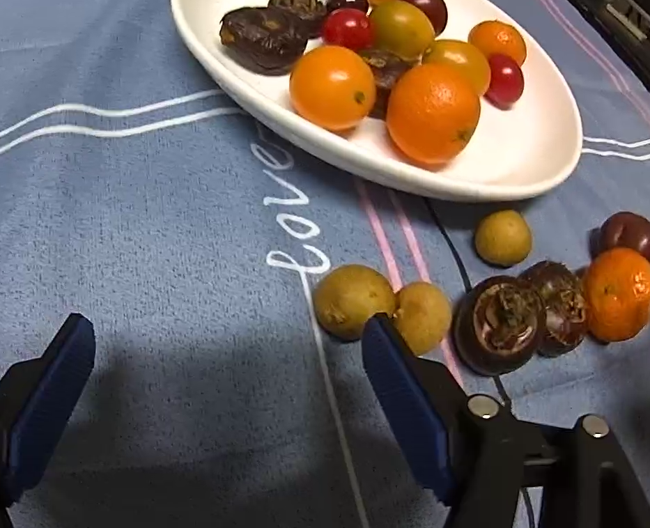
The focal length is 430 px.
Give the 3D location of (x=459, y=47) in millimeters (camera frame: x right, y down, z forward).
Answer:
(79, -113, 206)

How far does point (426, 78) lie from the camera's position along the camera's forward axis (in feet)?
0.539

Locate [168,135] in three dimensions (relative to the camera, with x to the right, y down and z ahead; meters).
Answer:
(-0.067, -0.056, 0.172)

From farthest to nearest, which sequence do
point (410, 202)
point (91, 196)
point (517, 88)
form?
point (517, 88), point (410, 202), point (91, 196)

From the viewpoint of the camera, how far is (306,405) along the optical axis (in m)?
0.138

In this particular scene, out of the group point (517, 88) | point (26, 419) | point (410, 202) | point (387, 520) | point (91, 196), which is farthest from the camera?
point (517, 88)

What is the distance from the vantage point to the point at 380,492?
0.429 feet

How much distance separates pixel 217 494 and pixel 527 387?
12.8cm

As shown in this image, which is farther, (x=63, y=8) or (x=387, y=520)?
(x=63, y=8)

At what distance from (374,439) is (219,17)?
0.226 m

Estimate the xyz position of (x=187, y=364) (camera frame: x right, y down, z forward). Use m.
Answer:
(-0.044, 0.034, 0.133)

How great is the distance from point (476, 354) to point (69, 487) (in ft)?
0.476

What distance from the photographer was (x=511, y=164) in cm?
21.8

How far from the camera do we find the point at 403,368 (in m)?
0.097

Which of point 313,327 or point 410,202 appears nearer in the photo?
point 313,327

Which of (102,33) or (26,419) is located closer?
(26,419)

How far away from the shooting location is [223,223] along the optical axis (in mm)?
159

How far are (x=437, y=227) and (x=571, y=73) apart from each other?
27.4 centimetres

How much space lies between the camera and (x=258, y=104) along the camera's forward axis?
0.148 meters

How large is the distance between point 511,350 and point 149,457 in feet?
0.421

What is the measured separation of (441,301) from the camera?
14.7cm

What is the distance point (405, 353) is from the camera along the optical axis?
102 millimetres

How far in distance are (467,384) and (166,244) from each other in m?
0.128
